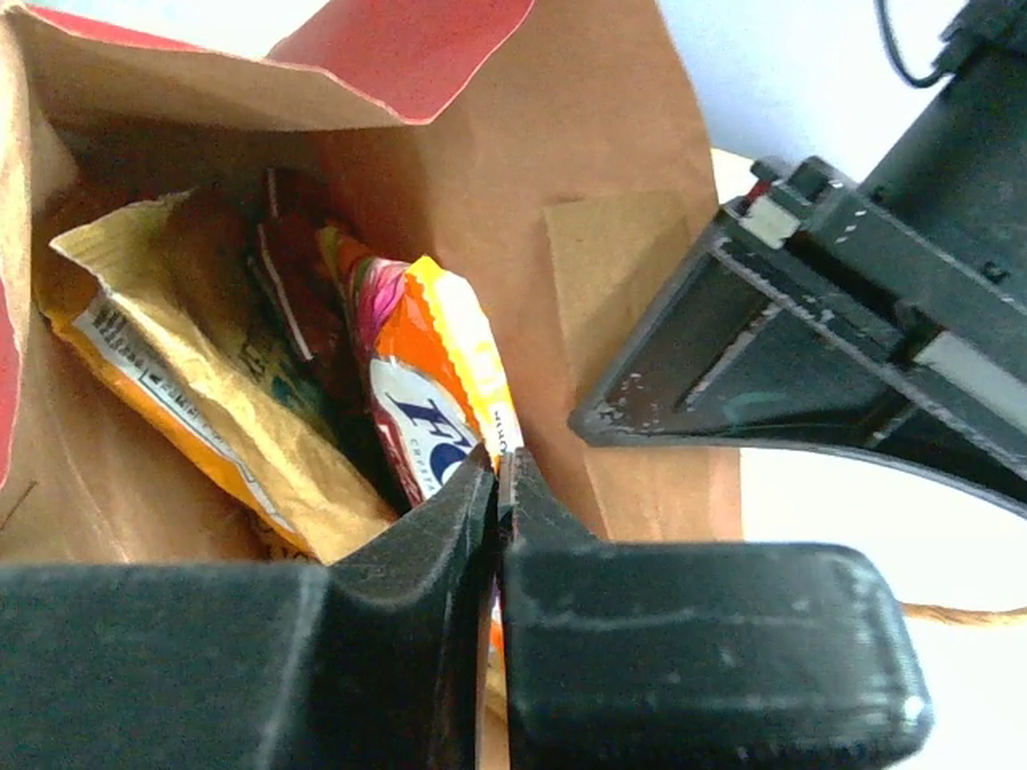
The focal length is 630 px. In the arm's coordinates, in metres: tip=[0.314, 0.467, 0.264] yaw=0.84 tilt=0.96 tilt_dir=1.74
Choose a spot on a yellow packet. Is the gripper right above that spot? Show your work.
Yellow packet: pixel (251, 433)
Where the gripper would land: (454, 431)
Offset right in the image ≈ -0.044 m
Offset up in the image ≈ 0.001 m
Image right, in the arm's axes = (cos(yaw), sin(yaw)) = (cos(0.84), sin(0.84)) = (0.667, 0.745)
Image up, in the arm's axes = (-sin(yaw), cos(yaw)) = (-0.745, 0.667)
Move = offset right × image right + offset up × image up = -0.044 × (0.667, 0.745) + 0.001 × (-0.745, 0.667) = (-0.030, -0.032) m
Target = tip + move = (0.314, 0.467) + (-0.030, -0.032) = (0.284, 0.435) m
Length of the move = √((-0.030)² + (-0.032)²) = 0.044 m
Lined up (within 0.02 m)? 0.044 ≥ 0.02, so no
